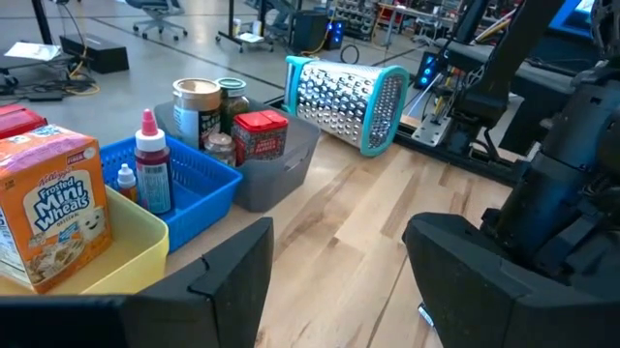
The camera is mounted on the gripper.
### Tell me the x, y, z offset in centimeters from the gripper's fingertips to the red-capped bottle, along camera axes x right, y down, z forward.
(-17.7, -2.3, 21.8)

